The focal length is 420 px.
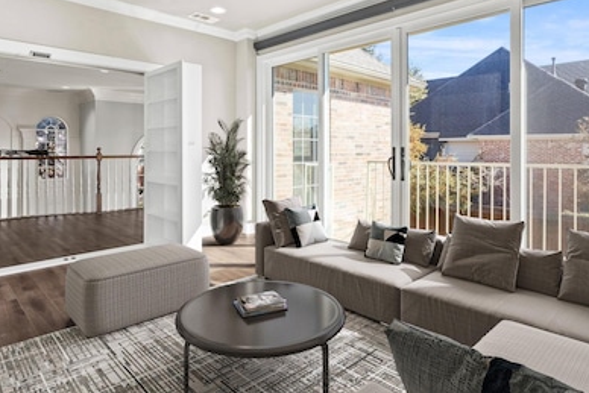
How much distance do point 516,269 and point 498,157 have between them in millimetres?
1264

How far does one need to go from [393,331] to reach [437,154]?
3104mm

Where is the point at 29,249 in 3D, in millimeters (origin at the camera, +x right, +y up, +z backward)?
(-3089, -594, -4965)

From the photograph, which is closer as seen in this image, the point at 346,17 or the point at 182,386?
the point at 182,386

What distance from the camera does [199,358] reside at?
251 cm

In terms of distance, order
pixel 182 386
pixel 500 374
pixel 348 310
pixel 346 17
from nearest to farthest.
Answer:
pixel 500 374, pixel 182 386, pixel 348 310, pixel 346 17

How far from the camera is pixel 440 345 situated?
1.14m

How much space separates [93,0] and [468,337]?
451cm

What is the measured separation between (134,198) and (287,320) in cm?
648

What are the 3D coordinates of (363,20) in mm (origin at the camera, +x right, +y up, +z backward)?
(731, 1883, -4311)

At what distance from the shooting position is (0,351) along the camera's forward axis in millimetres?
2564

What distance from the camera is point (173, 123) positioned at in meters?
4.72

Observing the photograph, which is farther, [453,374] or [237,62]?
[237,62]

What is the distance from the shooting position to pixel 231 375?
91.9 inches

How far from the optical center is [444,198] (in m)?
4.18

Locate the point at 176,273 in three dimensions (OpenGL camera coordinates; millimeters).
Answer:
(-838, -532, -3062)

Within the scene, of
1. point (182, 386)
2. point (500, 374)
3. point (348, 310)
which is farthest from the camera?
point (348, 310)

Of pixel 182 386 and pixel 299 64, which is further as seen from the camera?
pixel 299 64

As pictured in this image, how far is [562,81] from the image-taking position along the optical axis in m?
3.18

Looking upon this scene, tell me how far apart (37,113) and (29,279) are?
7663mm

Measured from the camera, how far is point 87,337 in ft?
8.99

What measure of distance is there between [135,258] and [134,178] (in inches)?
207

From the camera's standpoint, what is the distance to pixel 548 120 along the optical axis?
3262 mm
